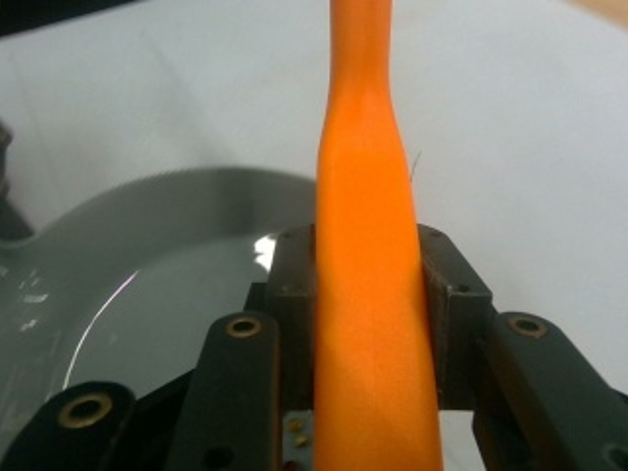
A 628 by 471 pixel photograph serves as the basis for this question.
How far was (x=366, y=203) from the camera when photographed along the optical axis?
96 millimetres

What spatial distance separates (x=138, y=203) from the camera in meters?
0.197

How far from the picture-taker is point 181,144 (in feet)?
0.828

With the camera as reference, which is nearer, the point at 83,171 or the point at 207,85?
the point at 83,171

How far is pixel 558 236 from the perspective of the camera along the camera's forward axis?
201 millimetres

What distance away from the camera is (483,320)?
0.075m

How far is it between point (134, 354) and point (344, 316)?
131mm

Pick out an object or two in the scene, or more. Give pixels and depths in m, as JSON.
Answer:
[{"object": "orange spatula", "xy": [367, 244], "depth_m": 0.090}]

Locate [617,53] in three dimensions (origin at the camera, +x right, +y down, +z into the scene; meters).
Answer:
(0.207, -0.124, 0.286)

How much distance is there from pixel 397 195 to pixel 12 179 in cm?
23.6

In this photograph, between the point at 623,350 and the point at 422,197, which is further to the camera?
the point at 422,197

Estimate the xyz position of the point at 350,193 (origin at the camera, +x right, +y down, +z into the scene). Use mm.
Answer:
(8, -10, 97)

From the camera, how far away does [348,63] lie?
0.115 m

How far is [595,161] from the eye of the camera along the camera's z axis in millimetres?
229

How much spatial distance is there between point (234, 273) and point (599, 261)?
6.63 inches

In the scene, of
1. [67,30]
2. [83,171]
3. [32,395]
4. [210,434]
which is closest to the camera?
[210,434]

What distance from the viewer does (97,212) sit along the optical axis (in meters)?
0.188

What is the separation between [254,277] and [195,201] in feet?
0.157
